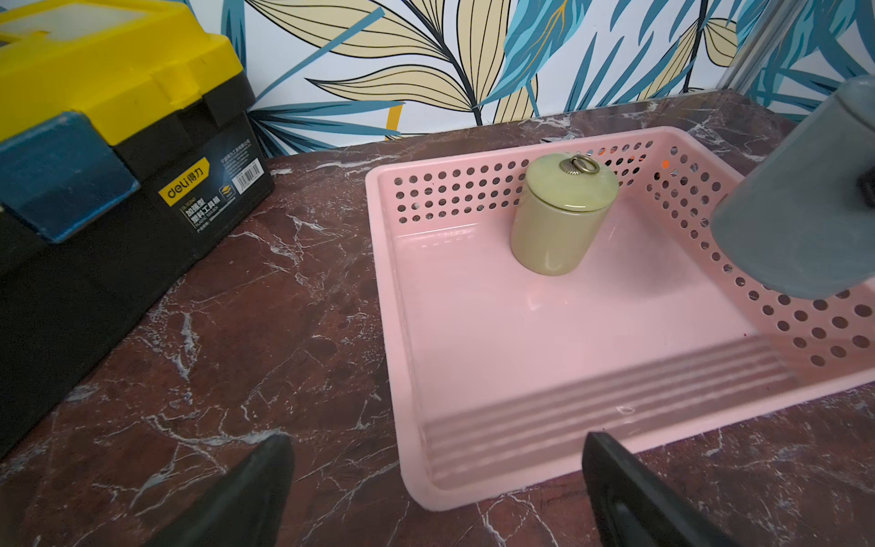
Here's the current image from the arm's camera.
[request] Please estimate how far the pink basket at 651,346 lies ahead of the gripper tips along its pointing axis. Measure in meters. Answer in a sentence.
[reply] Moving straight along its axis, the tool tip reaches the level of the pink basket at 651,346 after 0.152m.
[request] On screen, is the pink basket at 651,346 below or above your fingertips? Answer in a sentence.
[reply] The pink basket at 651,346 appears above the fingertips in the photo.
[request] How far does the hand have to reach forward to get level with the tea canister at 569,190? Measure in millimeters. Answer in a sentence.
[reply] The fingertips would come level with the tea canister at 569,190 after a forward move of 193mm.
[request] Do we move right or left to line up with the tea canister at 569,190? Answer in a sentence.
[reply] The tea canister at 569,190 is positioned to the gripper's right.
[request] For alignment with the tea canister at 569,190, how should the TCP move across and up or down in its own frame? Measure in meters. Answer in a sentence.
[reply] In the end effector's frame, pointing the fingers straight at the tea canister at 569,190 calls for a shift of 0.111m right and 0.030m up.
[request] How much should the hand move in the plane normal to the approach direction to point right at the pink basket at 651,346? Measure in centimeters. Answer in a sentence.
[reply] To line the gripper up with the pink basket at 651,346 in its own frame, it should move 19.1cm right and 9.0cm down.
